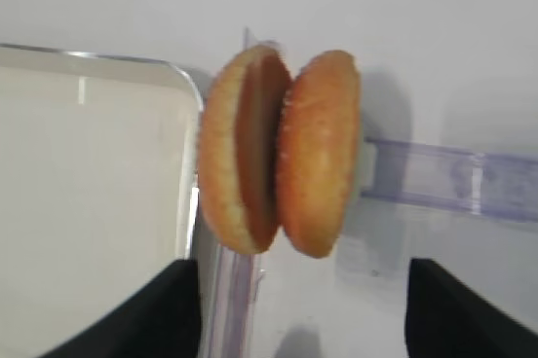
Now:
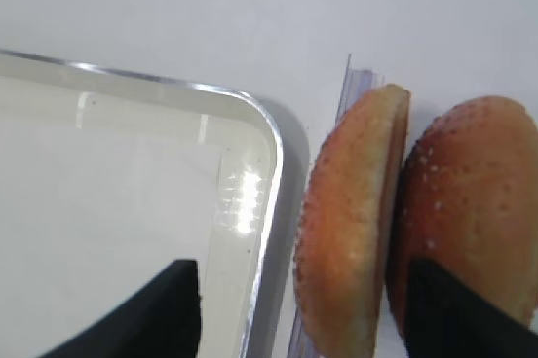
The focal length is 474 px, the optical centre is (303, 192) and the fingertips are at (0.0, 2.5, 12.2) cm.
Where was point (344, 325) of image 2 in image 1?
[222, 212]
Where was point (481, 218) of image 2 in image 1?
[308, 131]
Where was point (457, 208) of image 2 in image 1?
[296, 127]
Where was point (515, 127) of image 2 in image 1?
[334, 69]
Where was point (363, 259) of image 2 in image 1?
[226, 162]
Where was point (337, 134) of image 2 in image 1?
[214, 81]
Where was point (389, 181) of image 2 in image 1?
[250, 111]
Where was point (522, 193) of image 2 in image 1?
[333, 111]
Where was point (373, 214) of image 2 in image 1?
[231, 131]
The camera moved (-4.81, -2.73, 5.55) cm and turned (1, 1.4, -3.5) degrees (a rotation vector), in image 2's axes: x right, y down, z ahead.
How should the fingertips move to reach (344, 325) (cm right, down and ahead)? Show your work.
Same point in image 1: (222, 212)
Lens distortion: small
Corrected for the turn = (222, 212) rotated by (-1, -1.4, 3.5) degrees = (209, 215)
Shift in x = 209 - 344 = -135 px
Pixels from centre = 209 - 303 = -94 px
Depth = (focal length · move right - pixels from centre · move ahead) / shift = (474 · (-4.81) - (-94) · 5.55) / (-135) = (-2279.94 - (-521.7)) / (-135) = -1758.24 / (-135) = 13.0 cm
Right of the camera = (x - centre x) · depth / focal length = (344 - 303) · 13.0 / 474 = 1.1 cm
Down from the camera = (y - centre y) · depth / focal length = (325 - 192) · 13.0 / 474 = 3.6 cm
Offset = (right, down, depth) - fingertips = (1.1, 3.6, 13.0) - (0.0, 2.5, 12.2) = (1.1, 1.1, 0.8) cm
Between the fingers? maybe
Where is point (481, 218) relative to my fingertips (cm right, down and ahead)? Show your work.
Same point in image 1: (308, 131)
Lens distortion: small
Corrected for the turn = (308, 131) rotated by (-1, -1.4, 3.5) degrees = (300, 139)
Shift in x = 300 - 481 = -181 px
Pixels from centre = 300 - 303 = -3 px
Depth = (focal length · move right - pixels from centre · move ahead) / shift = (474 · (-4.81) - (-3) · 5.55) / (-181) = (-2279.94 - (-16.65)) / (-181) = -2263.29 / (-181) = 12.5 cm
Right of the camera = (x - centre x) · depth / focal length = (481 - 303) · 12.5 / 474 = 4.7 cm
Down from the camera = (y - centre y) · depth / focal length = (218 - 192) · 12.5 / 474 = 0.7 cm
Offset = (right, down, depth) - fingertips = (4.7, 0.7, 12.5) - (0.0, 2.5, 12.2) = (4.7, -1.8, 0.3) cm
Between the fingers? maybe
